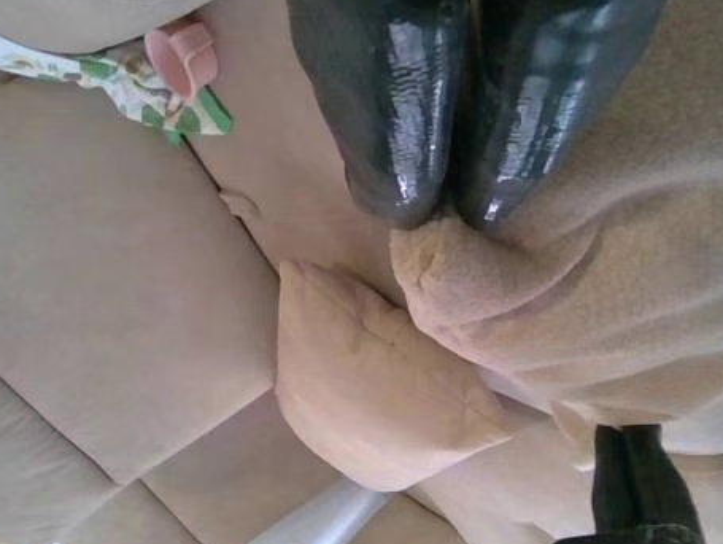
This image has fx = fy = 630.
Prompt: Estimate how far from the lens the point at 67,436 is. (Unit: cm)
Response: 98.6

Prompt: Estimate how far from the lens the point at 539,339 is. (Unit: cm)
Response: 12.7

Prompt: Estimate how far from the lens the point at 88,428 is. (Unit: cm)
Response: 98.9

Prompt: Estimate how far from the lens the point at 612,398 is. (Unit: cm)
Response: 19.2

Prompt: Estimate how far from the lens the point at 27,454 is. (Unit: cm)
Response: 96.8

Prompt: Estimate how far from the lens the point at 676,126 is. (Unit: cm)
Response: 9.7

